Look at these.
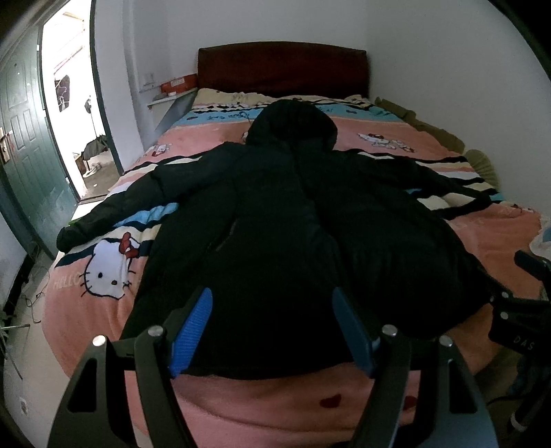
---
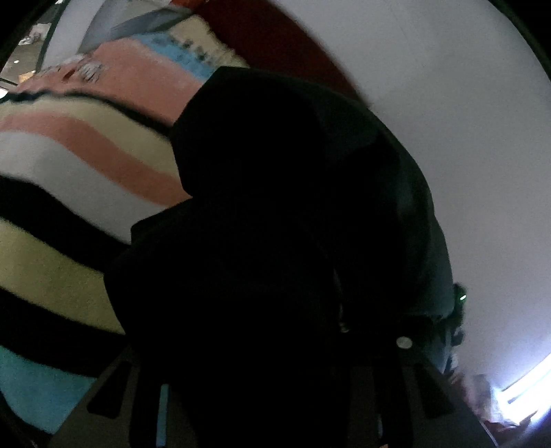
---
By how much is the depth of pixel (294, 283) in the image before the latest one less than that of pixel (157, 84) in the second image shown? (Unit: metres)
0.125 meters.
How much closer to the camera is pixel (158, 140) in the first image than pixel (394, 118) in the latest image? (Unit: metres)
0.396 meters.
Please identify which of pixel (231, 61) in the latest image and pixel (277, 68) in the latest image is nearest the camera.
Pixel (231, 61) in the latest image.
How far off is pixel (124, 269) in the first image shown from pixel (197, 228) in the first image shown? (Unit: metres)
About 0.154 meters.
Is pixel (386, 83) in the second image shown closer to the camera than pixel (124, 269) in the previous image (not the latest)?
Nope.
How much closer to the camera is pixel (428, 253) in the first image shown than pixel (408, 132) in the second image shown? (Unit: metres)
0.937 meters.
